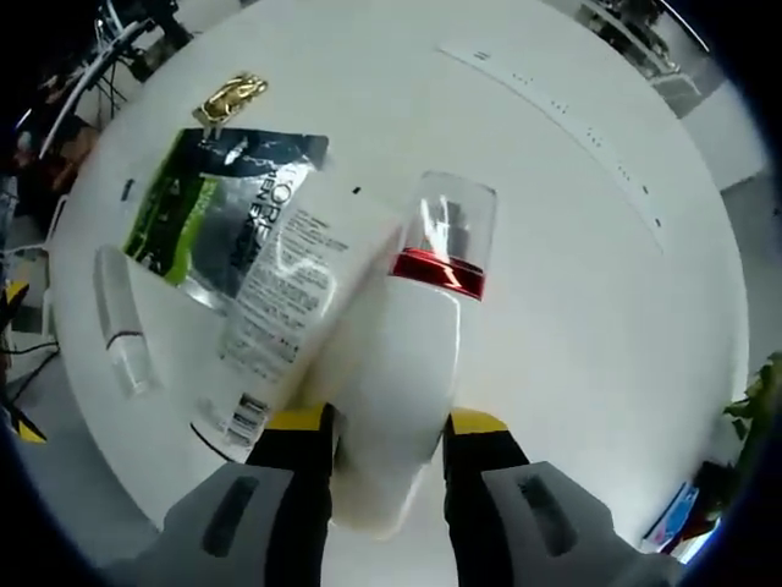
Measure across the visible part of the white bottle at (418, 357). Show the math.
True span: about 3.4 cm
Endpoints: (369, 339), (456, 371)
Apparent span = sqrt((456 - 369)^2 + (371 - 339)^2) = 93 px
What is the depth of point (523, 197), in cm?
13.5
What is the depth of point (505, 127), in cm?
14.1
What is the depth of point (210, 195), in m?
0.131
